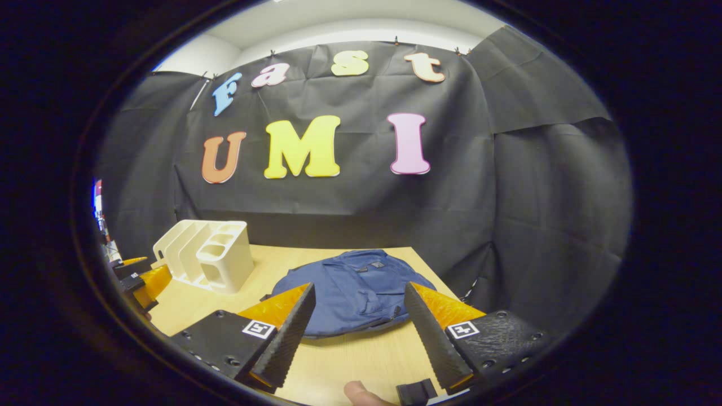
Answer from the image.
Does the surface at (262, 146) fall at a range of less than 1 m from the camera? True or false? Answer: true
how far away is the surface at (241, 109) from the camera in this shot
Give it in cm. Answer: 66.0 cm
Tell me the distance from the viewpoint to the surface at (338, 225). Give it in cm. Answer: 76.7 cm
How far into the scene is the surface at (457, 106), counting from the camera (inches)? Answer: 23.4 in
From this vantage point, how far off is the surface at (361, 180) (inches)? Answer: 28.0 in
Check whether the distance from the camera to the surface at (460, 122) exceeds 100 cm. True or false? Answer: false
